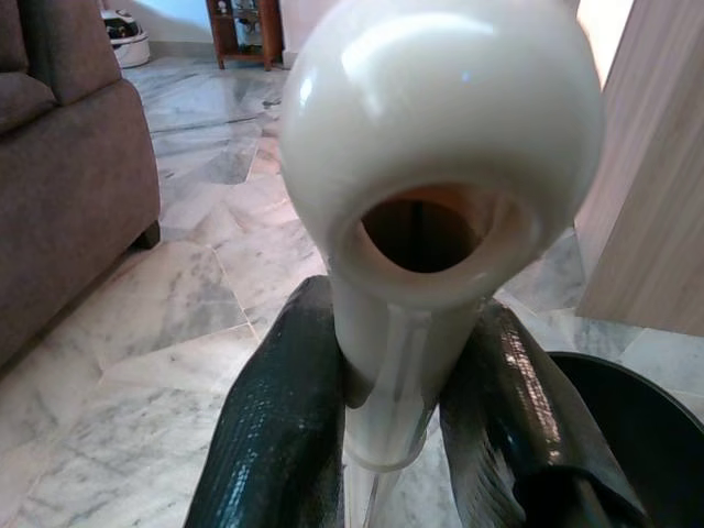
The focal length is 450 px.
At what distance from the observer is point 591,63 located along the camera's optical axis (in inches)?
2.74

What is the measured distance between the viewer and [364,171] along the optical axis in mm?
71

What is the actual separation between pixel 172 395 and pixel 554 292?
88.7 cm

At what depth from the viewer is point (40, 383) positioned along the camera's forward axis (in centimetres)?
93.6

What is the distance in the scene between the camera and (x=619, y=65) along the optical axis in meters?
0.966

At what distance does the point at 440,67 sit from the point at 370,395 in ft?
0.172

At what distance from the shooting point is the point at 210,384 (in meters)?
0.911

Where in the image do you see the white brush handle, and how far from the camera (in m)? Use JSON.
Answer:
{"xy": [440, 165], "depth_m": 0.069}

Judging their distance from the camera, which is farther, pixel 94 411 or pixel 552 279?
pixel 552 279

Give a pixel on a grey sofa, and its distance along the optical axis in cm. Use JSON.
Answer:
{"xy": [67, 187], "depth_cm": 92.0}

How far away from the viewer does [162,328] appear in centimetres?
103.3

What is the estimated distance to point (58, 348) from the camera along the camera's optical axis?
3.291ft

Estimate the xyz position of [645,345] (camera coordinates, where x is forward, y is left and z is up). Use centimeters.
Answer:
(94.4, -61.6, -17.3)

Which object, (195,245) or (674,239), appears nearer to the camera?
(674,239)

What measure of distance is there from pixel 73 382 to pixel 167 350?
0.631ft

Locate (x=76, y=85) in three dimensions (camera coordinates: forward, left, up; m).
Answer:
(0.914, 0.568, 0.366)

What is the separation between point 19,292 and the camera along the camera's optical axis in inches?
34.76

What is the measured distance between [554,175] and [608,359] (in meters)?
1.004

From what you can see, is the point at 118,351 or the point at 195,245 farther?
the point at 195,245
